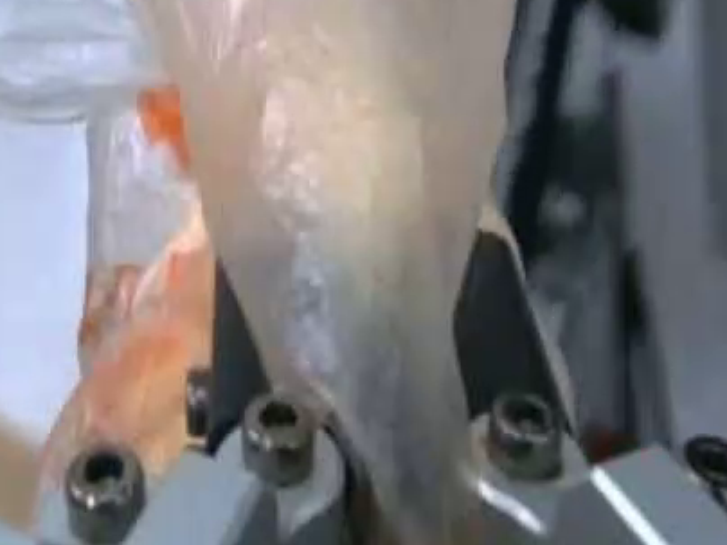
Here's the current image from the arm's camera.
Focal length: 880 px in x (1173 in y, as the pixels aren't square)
lens-to-spot at pixel column 233, row 71 distance:
4.6 inches
larger camera distance the spot at pixel column 54, row 256 or the spot at pixel column 279, row 38:
the spot at pixel column 54, row 256
true distance the spot at pixel column 233, row 71 to the spot at pixel column 315, row 22:
0.5 inches
depth reading for the spot at pixel column 315, row 22:
4.6 inches
depth reading for the spot at pixel column 267, row 42:
4.6 inches
